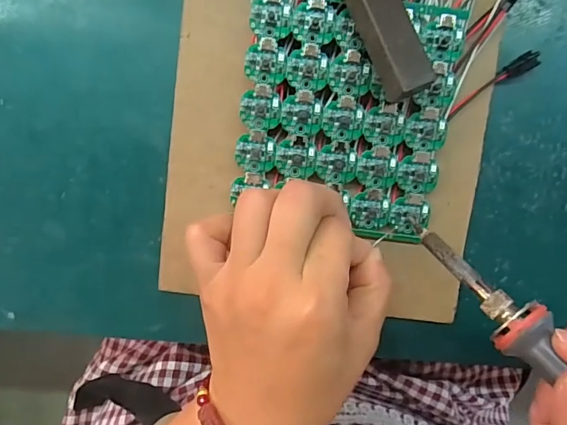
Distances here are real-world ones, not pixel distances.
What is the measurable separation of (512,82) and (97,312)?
26.3 centimetres

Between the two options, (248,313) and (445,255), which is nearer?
(248,313)

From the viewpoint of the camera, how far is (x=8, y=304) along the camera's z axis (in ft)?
0.847

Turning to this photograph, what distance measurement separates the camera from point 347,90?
237mm

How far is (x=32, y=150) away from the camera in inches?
10.00

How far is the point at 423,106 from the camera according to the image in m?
0.239

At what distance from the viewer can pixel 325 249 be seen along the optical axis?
195 millimetres

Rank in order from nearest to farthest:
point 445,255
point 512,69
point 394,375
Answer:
point 445,255 < point 512,69 < point 394,375

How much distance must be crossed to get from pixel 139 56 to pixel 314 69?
0.309ft

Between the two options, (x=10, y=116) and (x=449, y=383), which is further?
(x=449, y=383)

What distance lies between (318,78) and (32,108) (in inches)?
6.16

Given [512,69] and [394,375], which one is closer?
[512,69]

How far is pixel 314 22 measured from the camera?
9.16 inches

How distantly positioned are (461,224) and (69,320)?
229 mm

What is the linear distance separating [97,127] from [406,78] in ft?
0.538

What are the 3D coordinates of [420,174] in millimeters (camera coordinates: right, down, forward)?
(73, -20, 243)

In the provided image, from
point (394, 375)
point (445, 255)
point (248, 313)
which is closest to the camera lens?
point (248, 313)

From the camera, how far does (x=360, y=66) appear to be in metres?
0.235

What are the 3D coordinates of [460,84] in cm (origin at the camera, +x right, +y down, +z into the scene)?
(9.5, -6.8, 24.7)

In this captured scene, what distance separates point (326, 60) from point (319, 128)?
34 millimetres

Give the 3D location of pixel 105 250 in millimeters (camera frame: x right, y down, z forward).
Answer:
(-101, 22, 258)

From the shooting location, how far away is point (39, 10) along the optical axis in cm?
25.1

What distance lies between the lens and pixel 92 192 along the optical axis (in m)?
0.257
